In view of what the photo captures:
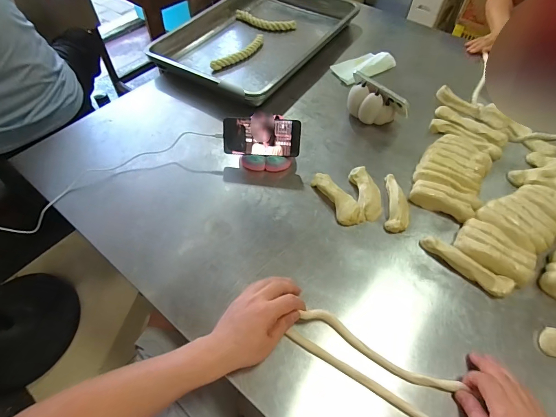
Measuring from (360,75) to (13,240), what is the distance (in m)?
1.52

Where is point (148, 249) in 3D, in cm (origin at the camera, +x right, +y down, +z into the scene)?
(-24.2, 7.6, 56.8)

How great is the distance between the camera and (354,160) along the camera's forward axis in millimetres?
713

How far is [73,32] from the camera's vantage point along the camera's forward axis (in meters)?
1.32

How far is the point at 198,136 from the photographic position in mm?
726

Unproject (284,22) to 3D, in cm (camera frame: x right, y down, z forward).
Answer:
(1.8, -60.1, 100.1)

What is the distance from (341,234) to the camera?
1.923 feet

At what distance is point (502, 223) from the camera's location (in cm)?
58.4

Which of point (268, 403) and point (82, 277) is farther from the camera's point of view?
point (82, 277)

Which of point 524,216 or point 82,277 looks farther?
point 82,277

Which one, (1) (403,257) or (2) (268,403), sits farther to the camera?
(1) (403,257)

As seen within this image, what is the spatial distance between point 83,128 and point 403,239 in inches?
31.38

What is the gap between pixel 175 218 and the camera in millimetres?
602

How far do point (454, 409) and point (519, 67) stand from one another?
1.28 meters

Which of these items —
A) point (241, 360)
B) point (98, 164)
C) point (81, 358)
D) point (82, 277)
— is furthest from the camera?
point (82, 277)

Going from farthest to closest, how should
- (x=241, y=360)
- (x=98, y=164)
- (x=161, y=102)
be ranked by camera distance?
(x=161, y=102), (x=98, y=164), (x=241, y=360)

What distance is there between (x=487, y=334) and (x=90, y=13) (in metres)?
1.93

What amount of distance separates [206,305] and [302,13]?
3.470ft

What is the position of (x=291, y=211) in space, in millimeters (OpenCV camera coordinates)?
(25, 5, 618)

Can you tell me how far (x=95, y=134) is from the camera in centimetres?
76.1

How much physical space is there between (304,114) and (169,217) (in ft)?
1.39

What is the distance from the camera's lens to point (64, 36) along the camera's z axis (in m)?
1.27

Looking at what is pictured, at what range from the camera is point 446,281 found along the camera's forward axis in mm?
543
